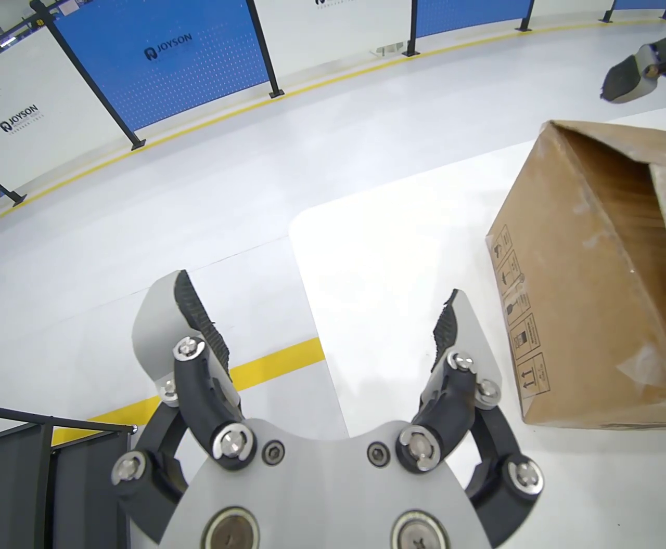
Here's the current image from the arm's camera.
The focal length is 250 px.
(1) Find the distance between point 542,80 and the camera.
Solution: The camera is 1.817 metres from point 542,80.
(2) Quick one: the box near 581,270 nearer the lens than point 492,60? Return a boolean.
Solution: true
(3) Figure out whether point 390,82 or point 325,398 is nearer the camera.
Solution: Point 325,398 is closer.
(4) Between point 532,520 and point 269,288, what's closest to the camera?
Solution: Point 532,520, it seems.
(5) Please tell me the depth of point 315,409 as seen from the camera.
Solution: 0.905 metres from the camera.
